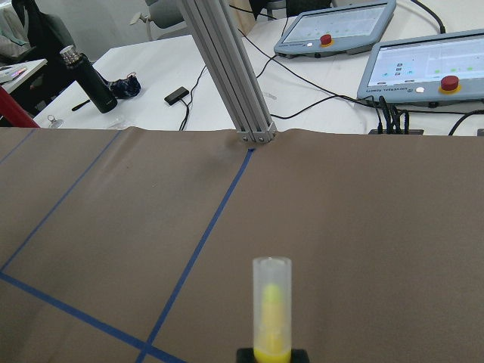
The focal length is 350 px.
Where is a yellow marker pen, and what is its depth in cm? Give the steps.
Location: (271, 270)
Edges: (253, 310), (290, 310)
Apparent size = 290 − 253 = 37 px
True size ≈ 1.6 cm
Depth = focal length × true size / apparent size = 350 × 1.6 / 37 = 15.1 cm
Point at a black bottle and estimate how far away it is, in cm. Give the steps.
Location: (78, 64)
Edges: (80, 84), (96, 72)
Apparent size = √((96 − 80)² + (84 − 72)²) = 20 px
True size ≈ 6.4 cm
Depth = focal length × true size / apparent size = 350 × 6.4 / 20 = 112.0 cm
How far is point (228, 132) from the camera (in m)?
0.685
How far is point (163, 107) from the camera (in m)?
1.094
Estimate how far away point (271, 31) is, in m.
1.176
